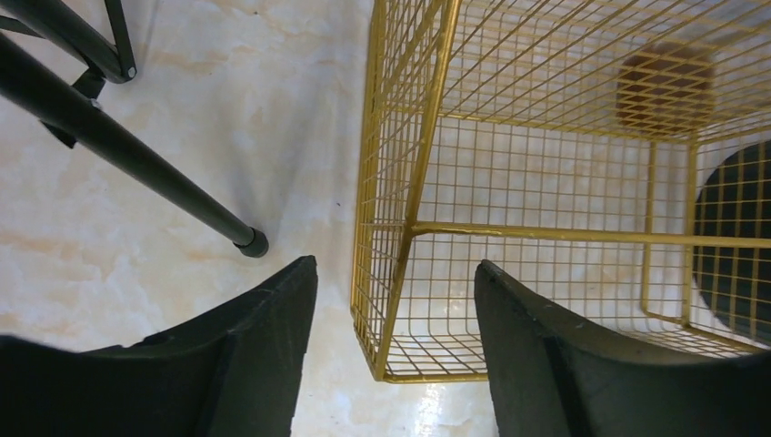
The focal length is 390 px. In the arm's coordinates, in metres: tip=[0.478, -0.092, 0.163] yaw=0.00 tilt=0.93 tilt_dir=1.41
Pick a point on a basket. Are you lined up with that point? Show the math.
Basket: at (512, 177)
Spot straight below the gripper: (354, 254)
Offset right in the picture ≈ 0.127 m
Offset up in the picture ≈ 0.059 m
Picture right, in the arm's axes = (cos(yaw), sin(yaw)) = (cos(0.00), sin(0.00)) = (1.000, 0.000)
Picture up, in the arm's axes = (-sin(yaw), cos(yaw)) = (0.000, 1.000)
Move = offset right × picture right + offset up × picture up = 0.127 × (1.000, 0.000) + 0.059 × (0.000, 1.000) = (0.127, 0.059) m
Target = tip + move = (0.478, -0.092) + (0.127, 0.059) = (0.605, -0.033) m
Distance to move = √(0.127² + 0.059²) = 0.140 m
Lined up (within 0.02 m)? 0.140 ≥ 0.02, so no
